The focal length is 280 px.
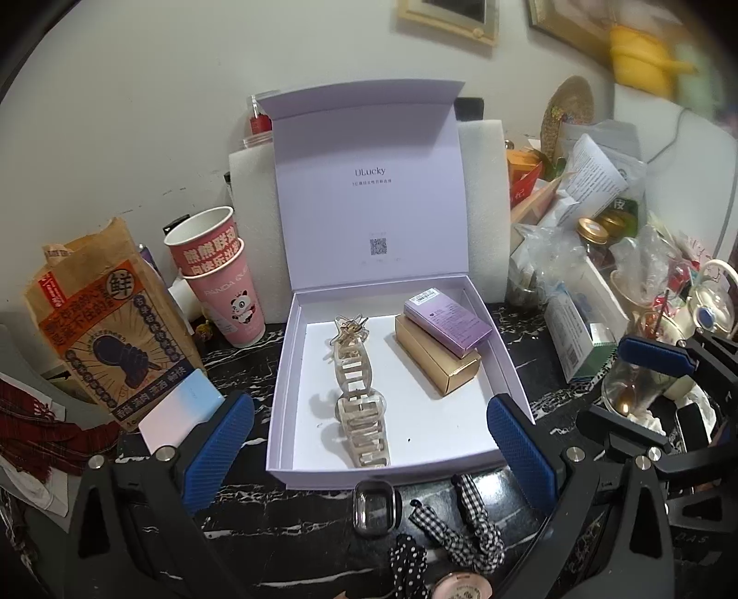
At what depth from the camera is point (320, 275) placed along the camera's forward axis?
1.131ft

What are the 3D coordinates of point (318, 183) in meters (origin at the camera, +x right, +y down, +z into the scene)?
(-0.058, -0.152, 0.306)

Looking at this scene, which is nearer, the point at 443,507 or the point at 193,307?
the point at 443,507

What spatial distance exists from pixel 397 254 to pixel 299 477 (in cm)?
26.4

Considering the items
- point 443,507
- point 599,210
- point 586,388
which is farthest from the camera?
point 599,210

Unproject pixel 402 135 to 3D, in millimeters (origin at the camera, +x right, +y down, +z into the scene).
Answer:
(42, -209, 287)

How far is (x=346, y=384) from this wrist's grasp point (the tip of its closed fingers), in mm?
116

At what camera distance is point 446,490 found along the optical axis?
214 mm

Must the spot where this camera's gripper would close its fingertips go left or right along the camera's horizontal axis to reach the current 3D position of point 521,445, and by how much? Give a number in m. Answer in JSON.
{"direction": "right", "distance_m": 0.052}

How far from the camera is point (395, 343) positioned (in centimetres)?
34.8

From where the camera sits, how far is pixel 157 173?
38.1 centimetres

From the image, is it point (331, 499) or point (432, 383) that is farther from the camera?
point (432, 383)

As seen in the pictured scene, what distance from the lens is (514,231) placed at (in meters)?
0.33

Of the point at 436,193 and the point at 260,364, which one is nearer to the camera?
the point at 436,193

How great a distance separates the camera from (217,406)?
0.27 m

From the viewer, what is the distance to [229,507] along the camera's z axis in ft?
0.68

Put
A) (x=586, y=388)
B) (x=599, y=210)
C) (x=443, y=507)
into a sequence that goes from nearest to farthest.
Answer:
(x=443, y=507), (x=586, y=388), (x=599, y=210)

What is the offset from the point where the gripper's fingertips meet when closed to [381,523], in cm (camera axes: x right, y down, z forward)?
(1.3, 15.2, 6.7)

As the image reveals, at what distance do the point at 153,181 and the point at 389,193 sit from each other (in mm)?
458

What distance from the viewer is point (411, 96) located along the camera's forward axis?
10.13 inches

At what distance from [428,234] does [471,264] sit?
2.86 inches

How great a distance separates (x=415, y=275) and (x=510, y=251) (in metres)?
0.15

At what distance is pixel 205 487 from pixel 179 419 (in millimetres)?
256

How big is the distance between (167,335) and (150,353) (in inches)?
1.24

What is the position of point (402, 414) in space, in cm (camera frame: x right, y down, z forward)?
(3.6, 10.6, 27.7)

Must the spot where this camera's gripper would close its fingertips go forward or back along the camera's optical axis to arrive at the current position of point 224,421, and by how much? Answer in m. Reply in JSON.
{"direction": "back", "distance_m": 0.046}

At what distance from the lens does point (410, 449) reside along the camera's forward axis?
9.70 inches
